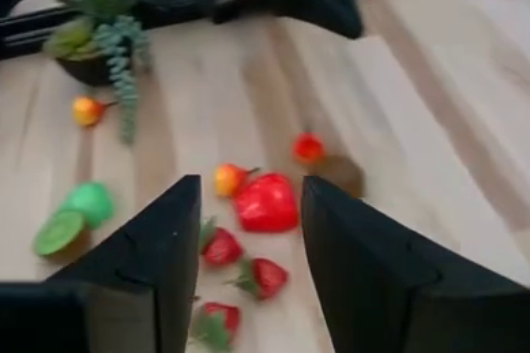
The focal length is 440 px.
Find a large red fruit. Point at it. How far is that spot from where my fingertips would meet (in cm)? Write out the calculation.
Where the fingertips would meet: pixel (253, 192), depth ≈ 10.9 cm
Large red fruit: pixel (266, 205), depth ≈ 38.5 cm
Ahead = object depth − fingertip depth = 38.5 − 10.9 = 27.6 cm
Right of the fingertips ≈ 3.8 cm
Down from the fingertips ≈ 5.8 cm
Straight-line distance = √(ahead² + right² + down²) = √(27.6² + 3.8² + 5.8²) = 28.5 cm
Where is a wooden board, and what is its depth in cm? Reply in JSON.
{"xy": [480, 106], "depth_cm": 44.7}
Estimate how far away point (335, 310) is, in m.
0.083
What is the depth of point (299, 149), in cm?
41.9
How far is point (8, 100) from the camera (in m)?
0.552
